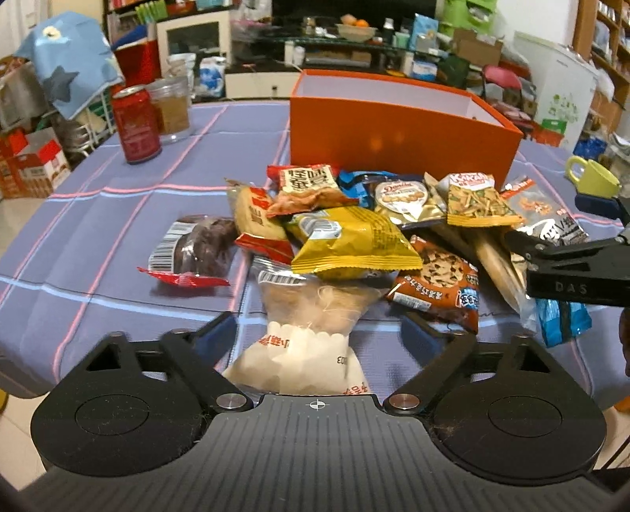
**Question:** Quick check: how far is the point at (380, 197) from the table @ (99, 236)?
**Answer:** 30.7 centimeters

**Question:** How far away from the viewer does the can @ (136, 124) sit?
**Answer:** 33.9 centimeters

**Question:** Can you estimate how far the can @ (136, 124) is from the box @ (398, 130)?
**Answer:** 36.0 centimeters

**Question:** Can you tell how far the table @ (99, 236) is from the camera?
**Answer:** 26.2 centimeters

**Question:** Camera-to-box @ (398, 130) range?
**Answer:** 29.9 centimeters

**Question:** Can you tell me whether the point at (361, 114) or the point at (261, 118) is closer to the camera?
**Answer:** The point at (361, 114)

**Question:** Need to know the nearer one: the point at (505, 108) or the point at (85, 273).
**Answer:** The point at (85, 273)

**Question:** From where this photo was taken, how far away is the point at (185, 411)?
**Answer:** 5.3 centimeters

